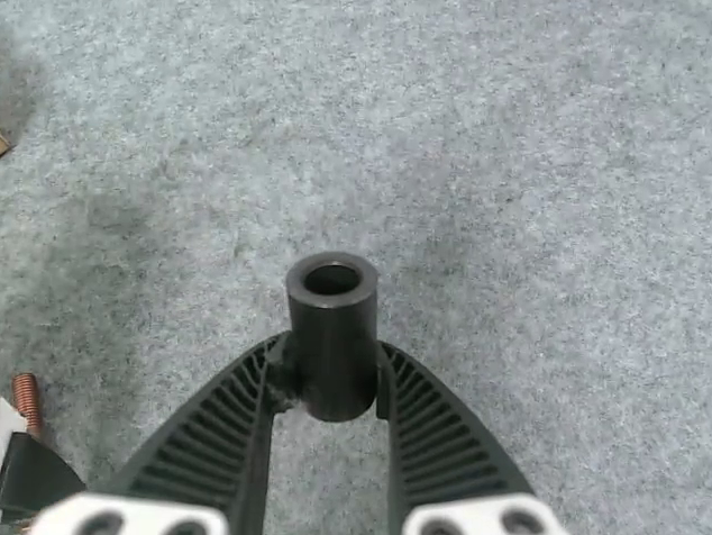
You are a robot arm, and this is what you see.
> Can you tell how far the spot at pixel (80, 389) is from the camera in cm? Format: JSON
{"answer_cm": 24.2}
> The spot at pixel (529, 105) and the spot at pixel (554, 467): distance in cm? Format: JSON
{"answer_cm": 20.2}
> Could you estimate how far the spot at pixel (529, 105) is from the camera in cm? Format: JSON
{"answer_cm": 30.1}
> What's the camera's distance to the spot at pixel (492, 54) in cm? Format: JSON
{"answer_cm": 31.8}
